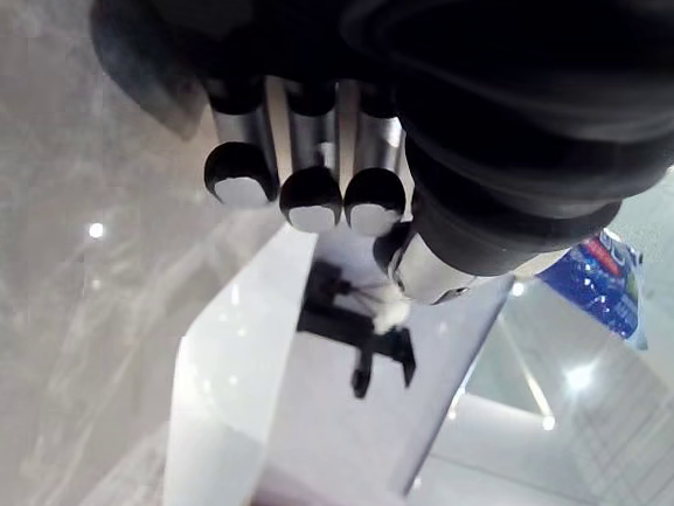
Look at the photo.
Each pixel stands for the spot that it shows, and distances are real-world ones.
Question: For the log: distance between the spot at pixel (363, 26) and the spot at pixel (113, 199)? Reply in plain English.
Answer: From the spot at pixel (363, 26) to the spot at pixel (113, 199) it is 0.054 m.

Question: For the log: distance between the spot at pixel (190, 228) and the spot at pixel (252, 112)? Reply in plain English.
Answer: From the spot at pixel (190, 228) to the spot at pixel (252, 112) it is 0.036 m.

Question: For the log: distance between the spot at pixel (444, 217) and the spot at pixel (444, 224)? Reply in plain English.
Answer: From the spot at pixel (444, 217) to the spot at pixel (444, 224) it is 0.003 m.

